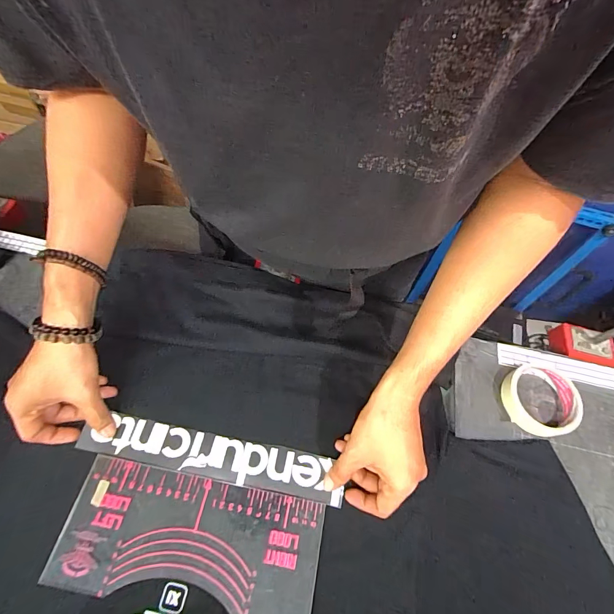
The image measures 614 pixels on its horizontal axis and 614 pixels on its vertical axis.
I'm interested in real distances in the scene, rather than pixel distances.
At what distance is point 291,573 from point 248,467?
0.108 m

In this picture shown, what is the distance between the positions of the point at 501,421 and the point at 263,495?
0.311 meters

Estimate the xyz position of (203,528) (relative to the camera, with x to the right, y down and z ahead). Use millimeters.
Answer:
(-108, 230, 357)

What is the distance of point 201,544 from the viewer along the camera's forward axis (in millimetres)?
351

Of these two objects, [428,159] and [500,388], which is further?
[500,388]

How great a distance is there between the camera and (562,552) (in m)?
0.376

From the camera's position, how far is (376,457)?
1.109 feet

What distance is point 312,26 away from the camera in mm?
159

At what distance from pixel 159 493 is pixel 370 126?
1.314 ft

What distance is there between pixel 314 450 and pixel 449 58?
378 mm

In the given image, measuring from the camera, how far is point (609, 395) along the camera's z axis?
47.7 centimetres

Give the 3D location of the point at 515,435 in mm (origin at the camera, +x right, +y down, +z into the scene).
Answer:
(263, 162, 433)

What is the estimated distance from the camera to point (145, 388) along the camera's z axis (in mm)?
424

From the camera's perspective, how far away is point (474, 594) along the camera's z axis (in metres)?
0.356

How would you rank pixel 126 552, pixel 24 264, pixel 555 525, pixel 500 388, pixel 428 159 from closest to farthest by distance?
pixel 428 159 < pixel 126 552 < pixel 555 525 < pixel 500 388 < pixel 24 264

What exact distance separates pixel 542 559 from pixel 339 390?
0.280 meters

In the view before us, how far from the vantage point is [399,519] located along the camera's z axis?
37.6cm

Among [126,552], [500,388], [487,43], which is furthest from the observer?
[500,388]

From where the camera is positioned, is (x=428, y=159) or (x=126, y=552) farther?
(x=126, y=552)

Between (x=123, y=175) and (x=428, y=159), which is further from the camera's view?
(x=123, y=175)

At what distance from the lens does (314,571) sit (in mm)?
346

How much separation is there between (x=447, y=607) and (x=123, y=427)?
395mm

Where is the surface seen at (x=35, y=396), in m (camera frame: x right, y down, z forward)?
(-0.272, 0.090, 0.344)
